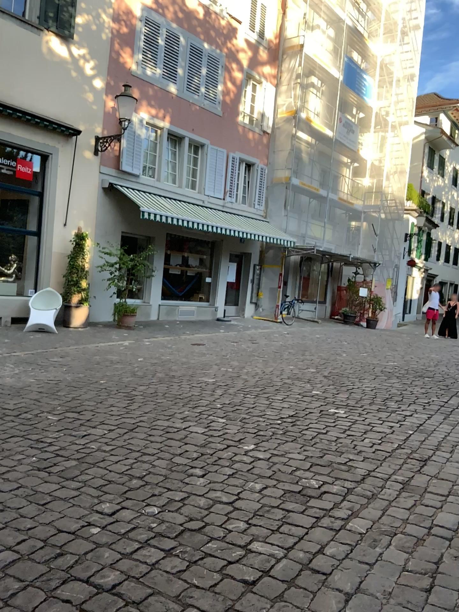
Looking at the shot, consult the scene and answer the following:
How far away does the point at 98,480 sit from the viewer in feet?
9.78

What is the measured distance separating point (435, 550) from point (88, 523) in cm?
162

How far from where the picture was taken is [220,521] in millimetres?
2537

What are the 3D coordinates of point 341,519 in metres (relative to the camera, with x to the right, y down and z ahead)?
(0.57, 1.10, 2.58)

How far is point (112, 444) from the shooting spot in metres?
3.59

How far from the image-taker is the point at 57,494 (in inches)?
110

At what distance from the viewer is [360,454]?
11.5 ft

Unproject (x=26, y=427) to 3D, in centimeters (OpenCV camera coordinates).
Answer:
(-156, 99, 396)

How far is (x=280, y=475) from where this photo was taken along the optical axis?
10.2 feet

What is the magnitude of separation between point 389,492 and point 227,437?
1.29 m

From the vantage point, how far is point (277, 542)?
234 centimetres

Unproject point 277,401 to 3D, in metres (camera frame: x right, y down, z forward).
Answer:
(0.46, 0.97, 4.86)

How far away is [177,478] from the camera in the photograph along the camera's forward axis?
9.99 ft

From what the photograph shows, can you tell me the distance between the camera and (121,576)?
2.06m
